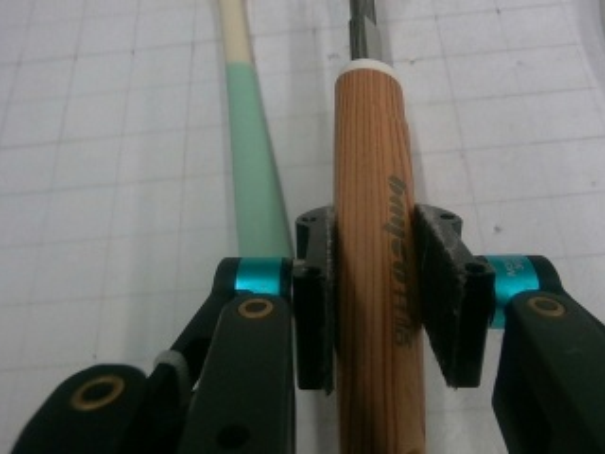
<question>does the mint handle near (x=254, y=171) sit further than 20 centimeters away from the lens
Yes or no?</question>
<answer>no</answer>
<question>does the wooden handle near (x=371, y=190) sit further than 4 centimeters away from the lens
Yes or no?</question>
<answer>yes</answer>
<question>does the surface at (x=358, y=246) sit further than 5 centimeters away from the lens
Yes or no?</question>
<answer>yes</answer>
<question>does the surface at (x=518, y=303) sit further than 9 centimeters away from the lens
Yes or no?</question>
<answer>no</answer>
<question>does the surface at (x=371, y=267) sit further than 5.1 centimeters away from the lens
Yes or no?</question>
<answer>yes</answer>
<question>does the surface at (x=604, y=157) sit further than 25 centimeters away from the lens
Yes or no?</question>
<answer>no</answer>
